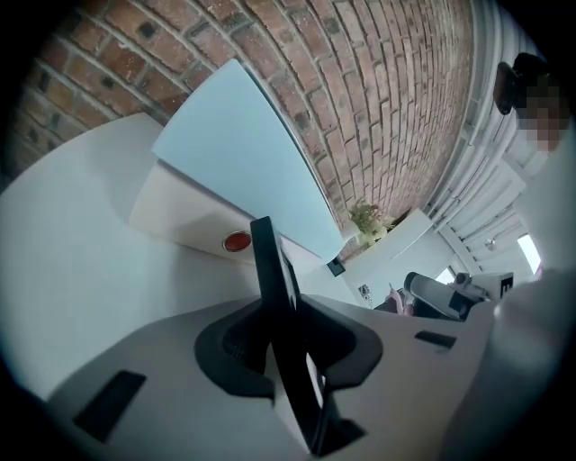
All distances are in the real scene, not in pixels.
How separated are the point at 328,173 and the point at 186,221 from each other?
0.466 meters

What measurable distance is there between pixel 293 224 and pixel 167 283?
0.428 feet

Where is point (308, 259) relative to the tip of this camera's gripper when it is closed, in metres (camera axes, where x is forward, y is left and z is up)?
(0.148, -0.033, -0.006)

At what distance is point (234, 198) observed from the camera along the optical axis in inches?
3.70

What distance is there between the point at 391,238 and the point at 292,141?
175.6 centimetres

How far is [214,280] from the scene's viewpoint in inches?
4.73

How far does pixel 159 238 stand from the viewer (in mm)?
88

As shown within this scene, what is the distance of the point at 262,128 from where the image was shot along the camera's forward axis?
0.065 m

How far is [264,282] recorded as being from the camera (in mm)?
84

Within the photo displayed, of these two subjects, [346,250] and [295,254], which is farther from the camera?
[346,250]

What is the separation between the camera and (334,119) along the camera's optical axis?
303 mm

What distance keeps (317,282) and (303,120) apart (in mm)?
462

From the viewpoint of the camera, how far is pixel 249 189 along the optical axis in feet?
0.308

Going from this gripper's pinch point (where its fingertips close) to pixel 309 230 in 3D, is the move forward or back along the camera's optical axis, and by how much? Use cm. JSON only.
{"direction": "forward", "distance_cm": 6.8}

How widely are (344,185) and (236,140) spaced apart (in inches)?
22.20

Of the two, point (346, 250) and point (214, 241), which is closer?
point (214, 241)

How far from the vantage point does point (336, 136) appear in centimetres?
34.8

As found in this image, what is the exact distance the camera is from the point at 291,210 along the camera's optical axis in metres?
0.132

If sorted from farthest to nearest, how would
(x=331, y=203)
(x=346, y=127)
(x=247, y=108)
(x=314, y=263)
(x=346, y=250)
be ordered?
(x=346, y=250), (x=331, y=203), (x=346, y=127), (x=314, y=263), (x=247, y=108)

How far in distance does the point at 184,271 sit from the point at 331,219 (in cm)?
17.8

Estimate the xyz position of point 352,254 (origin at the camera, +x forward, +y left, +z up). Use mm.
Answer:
(1550, -797, -309)

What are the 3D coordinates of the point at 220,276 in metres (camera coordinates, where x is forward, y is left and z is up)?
(0.128, 0.069, -0.049)

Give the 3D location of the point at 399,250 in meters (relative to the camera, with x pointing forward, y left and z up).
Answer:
(1.263, -1.257, -0.244)

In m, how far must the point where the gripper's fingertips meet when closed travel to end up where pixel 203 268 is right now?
0.089

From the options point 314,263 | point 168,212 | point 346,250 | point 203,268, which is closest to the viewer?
point 168,212

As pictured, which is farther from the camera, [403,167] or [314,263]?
[403,167]

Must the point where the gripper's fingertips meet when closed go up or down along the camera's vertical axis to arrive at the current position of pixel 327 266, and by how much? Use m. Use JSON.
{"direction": "down", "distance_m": 0.151}
